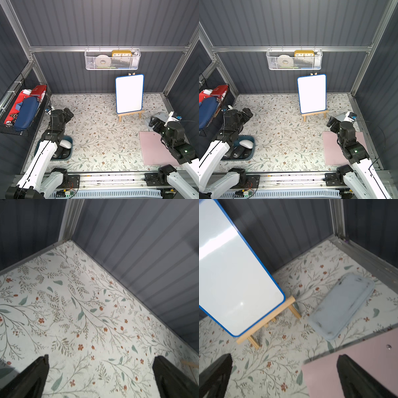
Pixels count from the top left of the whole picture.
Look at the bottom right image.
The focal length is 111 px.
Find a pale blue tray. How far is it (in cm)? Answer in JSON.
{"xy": [343, 305], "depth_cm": 30.8}
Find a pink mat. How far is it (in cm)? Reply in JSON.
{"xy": [390, 354], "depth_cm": 22.8}
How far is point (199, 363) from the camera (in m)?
0.487
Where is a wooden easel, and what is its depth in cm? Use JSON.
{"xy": [266, 319], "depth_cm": 33.5}
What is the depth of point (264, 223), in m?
0.467
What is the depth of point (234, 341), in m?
0.465
